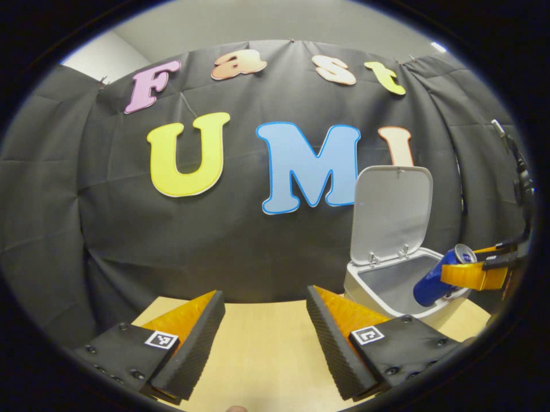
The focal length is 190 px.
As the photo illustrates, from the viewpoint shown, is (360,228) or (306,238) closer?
(360,228)

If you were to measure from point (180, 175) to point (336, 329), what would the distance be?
66.5 cm

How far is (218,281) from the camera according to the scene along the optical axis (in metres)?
0.603

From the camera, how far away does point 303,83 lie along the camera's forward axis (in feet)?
2.009

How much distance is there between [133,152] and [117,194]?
0.722 feet

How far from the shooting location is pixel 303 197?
613 millimetres

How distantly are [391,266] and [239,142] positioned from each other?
0.632 m

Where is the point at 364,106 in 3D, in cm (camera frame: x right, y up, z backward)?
(40.4, 49.4, -62.8)

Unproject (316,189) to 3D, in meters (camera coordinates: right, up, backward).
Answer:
(0.143, 0.066, -0.614)

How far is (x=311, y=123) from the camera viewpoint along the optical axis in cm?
61.4

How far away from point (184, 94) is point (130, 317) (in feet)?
4.305

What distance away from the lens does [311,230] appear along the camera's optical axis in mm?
619

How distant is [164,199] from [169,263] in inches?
11.09

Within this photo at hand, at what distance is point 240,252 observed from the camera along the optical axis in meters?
0.605

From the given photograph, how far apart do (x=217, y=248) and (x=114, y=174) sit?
23.76 inches

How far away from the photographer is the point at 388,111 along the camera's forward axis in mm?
635

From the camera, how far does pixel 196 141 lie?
59.1cm

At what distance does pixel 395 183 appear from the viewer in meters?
0.318

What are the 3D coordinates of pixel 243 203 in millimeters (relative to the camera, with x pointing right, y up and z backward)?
(-105, 10, -603)

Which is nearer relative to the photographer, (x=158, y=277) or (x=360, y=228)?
(x=360, y=228)

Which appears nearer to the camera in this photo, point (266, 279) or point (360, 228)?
point (360, 228)
